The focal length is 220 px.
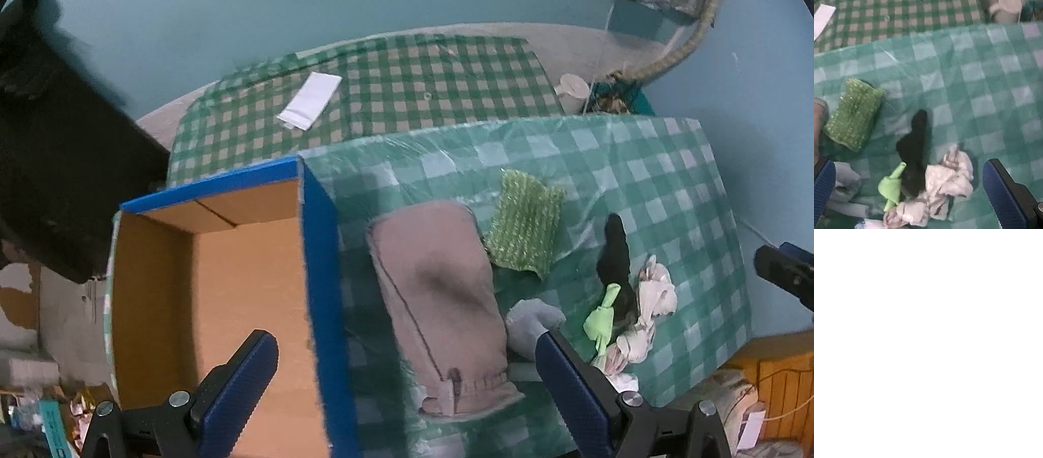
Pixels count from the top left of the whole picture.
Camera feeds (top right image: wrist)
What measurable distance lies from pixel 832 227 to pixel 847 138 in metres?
0.15

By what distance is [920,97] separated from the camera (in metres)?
0.34

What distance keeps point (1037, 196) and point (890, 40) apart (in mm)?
355

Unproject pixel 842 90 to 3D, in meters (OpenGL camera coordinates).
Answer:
(-0.145, 0.041, -0.355)

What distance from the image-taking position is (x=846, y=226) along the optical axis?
0.30 metres

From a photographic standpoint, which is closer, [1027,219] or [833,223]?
[1027,219]

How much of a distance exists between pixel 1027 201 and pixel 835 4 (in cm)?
98.4

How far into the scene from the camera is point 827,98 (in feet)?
1.16

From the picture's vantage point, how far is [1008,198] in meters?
0.09

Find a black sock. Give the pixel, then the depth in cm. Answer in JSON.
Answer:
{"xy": [915, 137], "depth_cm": 30.2}

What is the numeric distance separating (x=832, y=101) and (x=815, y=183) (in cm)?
29.3

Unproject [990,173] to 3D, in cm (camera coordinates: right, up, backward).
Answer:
(3.3, -3.2, -11.2)

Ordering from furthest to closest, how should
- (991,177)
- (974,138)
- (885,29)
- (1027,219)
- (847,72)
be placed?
(885,29) → (847,72) → (974,138) → (991,177) → (1027,219)

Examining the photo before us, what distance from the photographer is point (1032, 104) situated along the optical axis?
326mm

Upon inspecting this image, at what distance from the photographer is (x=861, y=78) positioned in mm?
358

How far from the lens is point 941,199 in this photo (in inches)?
11.07

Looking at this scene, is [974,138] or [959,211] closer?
[959,211]

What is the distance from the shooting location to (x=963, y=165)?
11.36 inches
